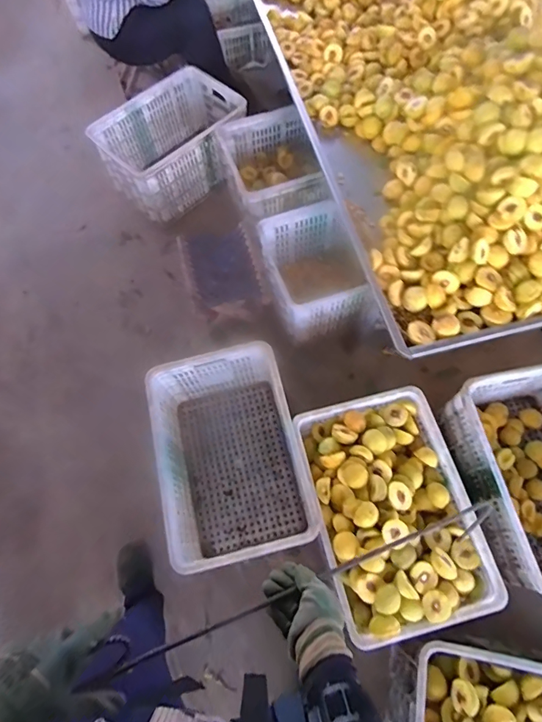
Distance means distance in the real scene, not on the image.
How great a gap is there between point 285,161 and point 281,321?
645 millimetres

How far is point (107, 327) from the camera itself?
1.563 m

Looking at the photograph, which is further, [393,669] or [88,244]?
[88,244]

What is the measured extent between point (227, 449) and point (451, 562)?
2.193 feet

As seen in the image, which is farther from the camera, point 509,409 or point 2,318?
point 2,318

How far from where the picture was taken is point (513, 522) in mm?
964

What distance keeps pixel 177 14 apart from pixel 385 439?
5.407ft

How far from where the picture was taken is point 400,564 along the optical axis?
918 mm

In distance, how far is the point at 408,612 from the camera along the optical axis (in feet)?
2.921

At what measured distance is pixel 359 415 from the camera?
1070 mm

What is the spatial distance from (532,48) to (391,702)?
5.267ft

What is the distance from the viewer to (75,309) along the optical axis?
1563mm

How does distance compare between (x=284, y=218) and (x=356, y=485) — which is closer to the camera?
(x=356, y=485)

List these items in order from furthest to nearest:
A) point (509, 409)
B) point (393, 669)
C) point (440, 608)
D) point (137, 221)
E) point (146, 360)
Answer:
point (137, 221) → point (146, 360) → point (509, 409) → point (393, 669) → point (440, 608)

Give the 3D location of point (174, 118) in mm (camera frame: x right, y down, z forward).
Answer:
(-382, -965, 1658)

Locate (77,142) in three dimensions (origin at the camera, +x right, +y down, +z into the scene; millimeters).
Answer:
(-819, -925, 1767)

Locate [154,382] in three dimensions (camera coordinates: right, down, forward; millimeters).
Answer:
(-314, 58, 1120)

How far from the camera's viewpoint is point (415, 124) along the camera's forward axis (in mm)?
1118

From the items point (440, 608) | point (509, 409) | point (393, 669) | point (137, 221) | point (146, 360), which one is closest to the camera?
point (440, 608)

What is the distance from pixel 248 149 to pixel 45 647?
1.557m

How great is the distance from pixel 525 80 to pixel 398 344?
704 mm

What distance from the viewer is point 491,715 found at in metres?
0.804

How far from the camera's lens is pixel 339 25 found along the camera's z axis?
4.405ft
